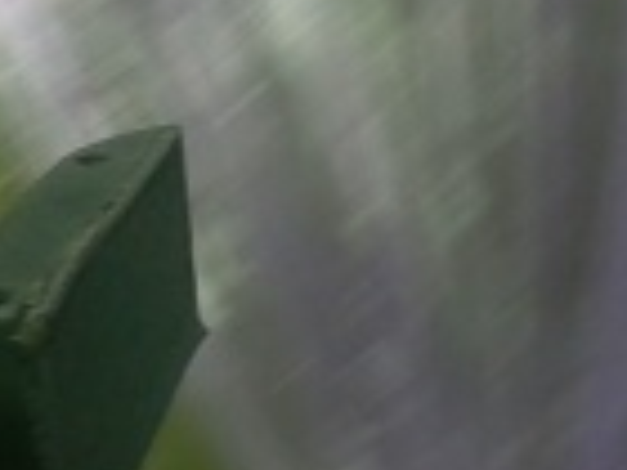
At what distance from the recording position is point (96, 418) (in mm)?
83

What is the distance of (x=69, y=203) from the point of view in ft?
0.29

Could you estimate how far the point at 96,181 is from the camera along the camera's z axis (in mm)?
94

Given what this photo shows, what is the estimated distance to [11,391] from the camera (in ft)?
0.24

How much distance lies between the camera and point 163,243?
99mm
